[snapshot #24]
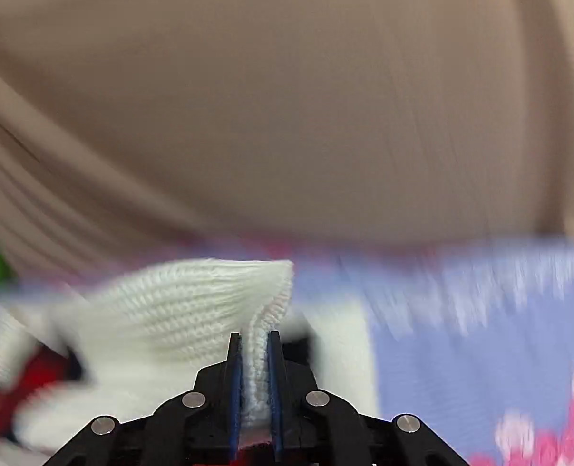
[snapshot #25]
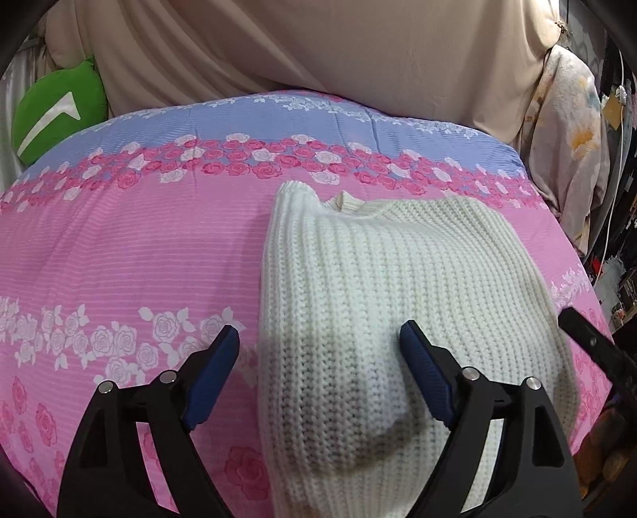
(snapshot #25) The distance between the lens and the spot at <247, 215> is 22.8 cm.
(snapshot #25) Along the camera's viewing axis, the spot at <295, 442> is 8.1 cm out.
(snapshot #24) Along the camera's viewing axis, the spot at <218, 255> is 33.0 cm out.
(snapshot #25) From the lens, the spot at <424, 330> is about 11.4 cm away.
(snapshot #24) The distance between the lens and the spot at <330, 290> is 26.6 cm.
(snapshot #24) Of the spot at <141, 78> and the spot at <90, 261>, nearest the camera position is the spot at <141, 78>.
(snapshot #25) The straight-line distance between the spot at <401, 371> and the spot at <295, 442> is 5.6 cm.
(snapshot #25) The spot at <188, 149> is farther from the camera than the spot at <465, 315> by 17.4 cm.
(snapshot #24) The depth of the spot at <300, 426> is 6.4 cm.
